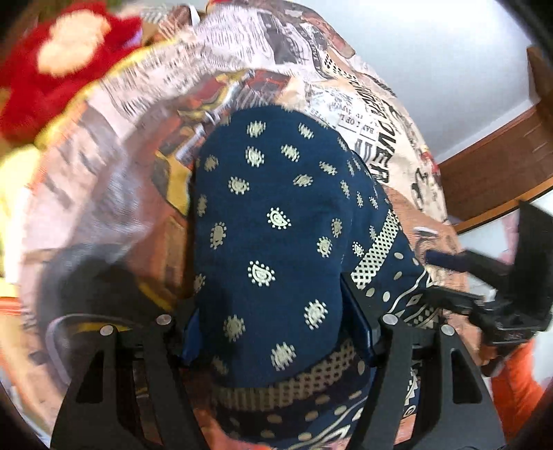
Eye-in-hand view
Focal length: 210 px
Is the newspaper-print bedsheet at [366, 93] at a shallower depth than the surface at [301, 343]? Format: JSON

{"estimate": false}

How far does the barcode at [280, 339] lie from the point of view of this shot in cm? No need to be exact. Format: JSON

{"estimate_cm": null}

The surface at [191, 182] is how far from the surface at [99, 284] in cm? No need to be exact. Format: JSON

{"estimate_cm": 9}

